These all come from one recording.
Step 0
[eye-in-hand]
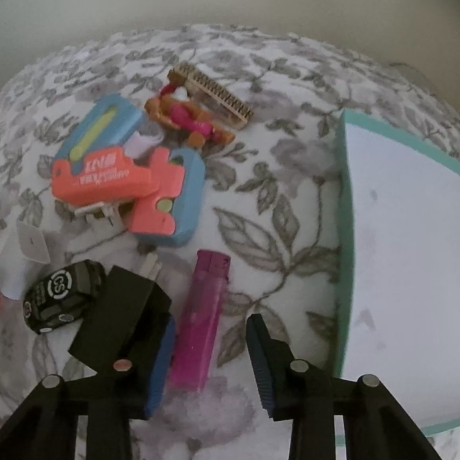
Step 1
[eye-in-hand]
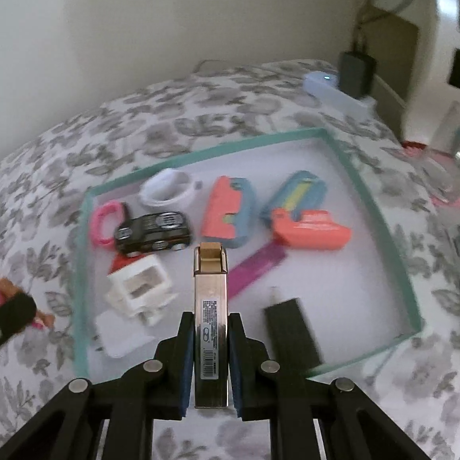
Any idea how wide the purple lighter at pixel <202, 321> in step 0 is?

2.0 centimeters.

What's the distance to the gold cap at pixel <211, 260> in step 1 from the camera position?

12.2 centimeters.

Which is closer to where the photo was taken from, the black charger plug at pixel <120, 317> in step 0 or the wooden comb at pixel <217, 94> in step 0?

The black charger plug.

